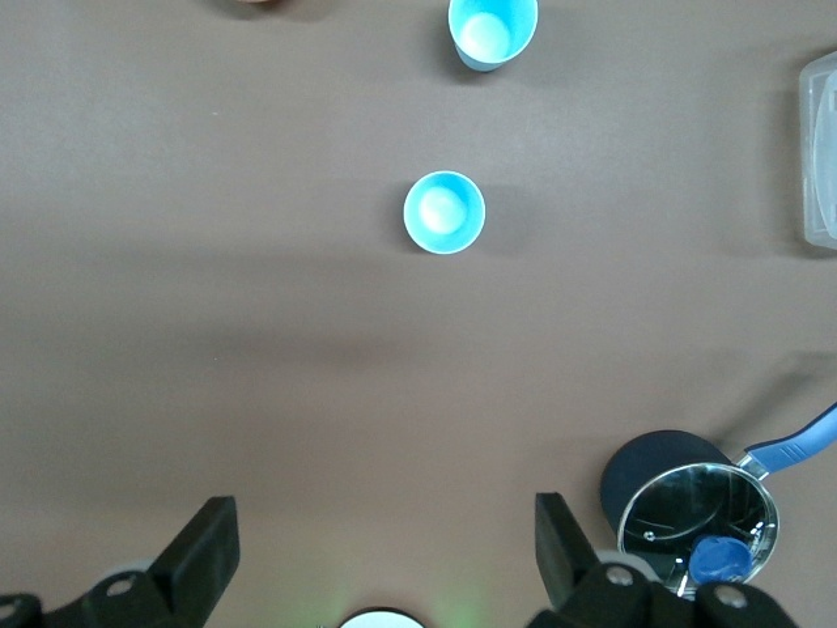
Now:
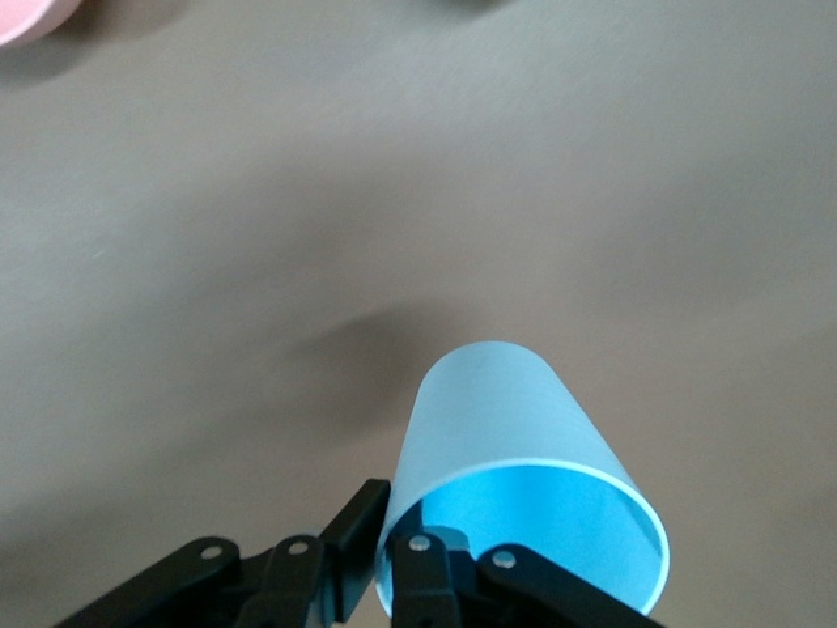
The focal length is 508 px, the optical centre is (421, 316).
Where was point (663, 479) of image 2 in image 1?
[470, 389]
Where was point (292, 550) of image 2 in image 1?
on the gripper
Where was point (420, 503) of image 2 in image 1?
on the gripper
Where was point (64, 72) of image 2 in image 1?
[253, 19]
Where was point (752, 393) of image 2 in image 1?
[536, 352]
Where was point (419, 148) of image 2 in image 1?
[407, 133]
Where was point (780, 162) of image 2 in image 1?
[582, 221]
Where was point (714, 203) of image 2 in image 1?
[545, 228]
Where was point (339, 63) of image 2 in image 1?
[386, 75]
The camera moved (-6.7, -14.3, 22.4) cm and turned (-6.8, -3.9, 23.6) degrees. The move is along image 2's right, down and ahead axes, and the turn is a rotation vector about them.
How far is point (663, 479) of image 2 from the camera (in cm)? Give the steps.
Match in image 1: (470, 389)
Lens distortion: small
With the camera's turn undone = (470, 389) rotated by (6.8, 3.9, -23.6) degrees = (517, 298)
Disparity in y = 298 − 479 = -181 px
Pixels from centre = 298 − 316 = -18 px
Depth = (focal length × move down − pixels from centre × move ahead) / disparity = (508 × (-14.3) − (-18) × 22.4) / (-181) = (-7264.4 − (-403.2)) / (-181) = -6861.2 / (-181) = 37.9 cm
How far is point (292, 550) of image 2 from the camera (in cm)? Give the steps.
Match in image 1: it moves with the camera, so can't triangulate
Estimated depth ≈ 11.4 cm
